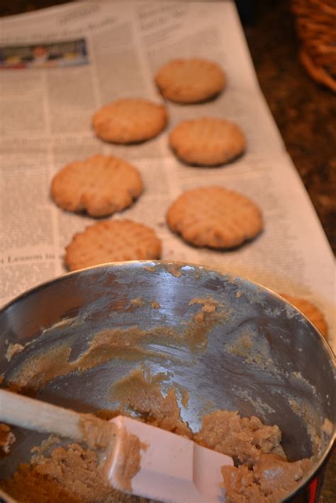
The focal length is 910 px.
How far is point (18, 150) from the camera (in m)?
0.695
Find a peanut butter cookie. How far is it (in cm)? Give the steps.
Pixel: (215, 217)
Edges: (167, 214), (262, 221)
Apparent span = √((262 - 167)² + (221 - 214)²) = 95 px
True span ≈ 6.7 cm
Distance from the camera = focal length · true span / apparent span = 910 · 6.7 / 95 = 64.2 cm
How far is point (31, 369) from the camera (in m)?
0.501
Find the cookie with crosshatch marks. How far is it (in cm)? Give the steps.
Pixel: (112, 244)
Edges: (66, 251), (158, 238)
Apparent span = √((158 - 66)² + (251 - 238)²) = 93 px
True span ≈ 6.3 cm
Distance from the camera = focal length · true span / apparent span = 910 · 6.3 / 93 = 61.6 cm
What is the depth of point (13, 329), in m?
0.480
